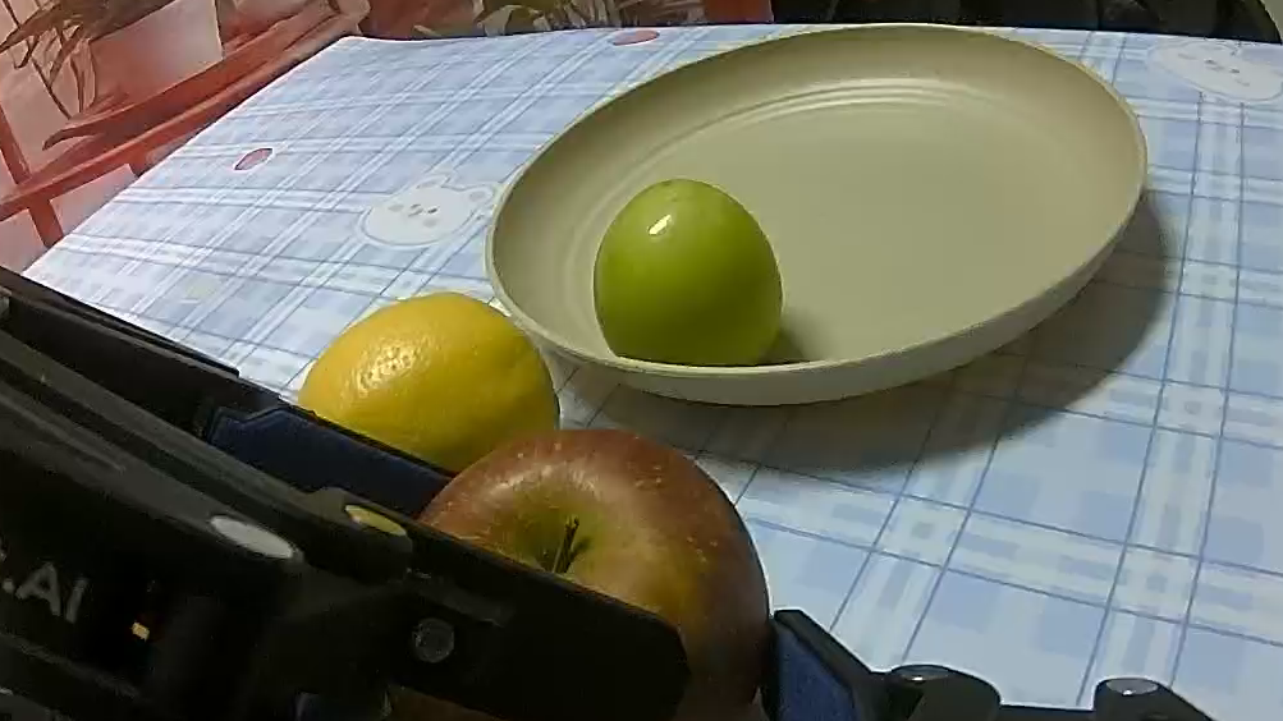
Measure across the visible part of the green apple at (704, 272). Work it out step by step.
Physical size ≈ 4.4 cm
Endpoints: (594, 272), (778, 272)
Size in the image = 778 - 594 = 184 px
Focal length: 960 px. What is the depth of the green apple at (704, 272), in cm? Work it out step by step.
Depth = focal length × physical size / size in the image = 960 × 4.4 / 184 = 23.0 cm
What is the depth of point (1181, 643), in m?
0.141
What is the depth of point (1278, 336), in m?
0.181
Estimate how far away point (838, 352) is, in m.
0.226
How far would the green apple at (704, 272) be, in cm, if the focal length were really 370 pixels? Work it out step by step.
Depth = focal length × physical size / size in the image = 370 × 4.4 / 184 = 8.8 cm
